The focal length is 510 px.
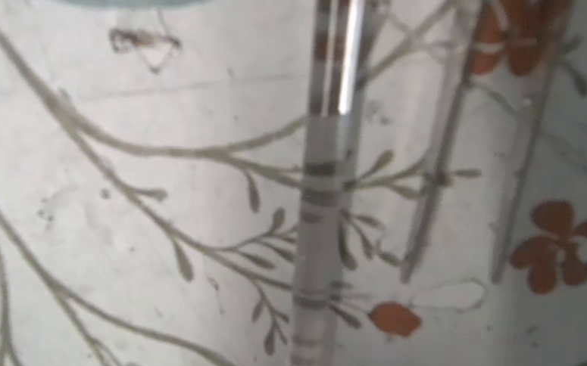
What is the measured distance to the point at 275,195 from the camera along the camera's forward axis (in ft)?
0.257

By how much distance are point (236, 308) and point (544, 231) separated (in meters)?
0.052

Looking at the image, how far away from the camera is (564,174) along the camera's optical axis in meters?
0.081

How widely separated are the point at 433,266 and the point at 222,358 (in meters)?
0.040

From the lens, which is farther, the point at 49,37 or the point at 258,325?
the point at 258,325

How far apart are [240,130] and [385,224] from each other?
0.090ft

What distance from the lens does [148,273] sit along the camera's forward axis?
8.2cm

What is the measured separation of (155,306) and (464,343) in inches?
2.20

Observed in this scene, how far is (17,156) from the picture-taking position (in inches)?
2.86

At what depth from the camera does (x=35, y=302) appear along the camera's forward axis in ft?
0.271

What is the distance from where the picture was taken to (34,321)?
3.31 inches

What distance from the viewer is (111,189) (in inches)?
2.99

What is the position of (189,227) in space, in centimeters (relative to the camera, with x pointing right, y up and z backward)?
(-1.7, -0.7, -7.9)

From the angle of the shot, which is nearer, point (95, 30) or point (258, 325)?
point (95, 30)

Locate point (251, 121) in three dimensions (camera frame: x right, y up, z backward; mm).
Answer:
(-6, 8, -73)

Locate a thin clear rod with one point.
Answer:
(315, 235)

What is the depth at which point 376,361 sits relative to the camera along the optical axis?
93 mm
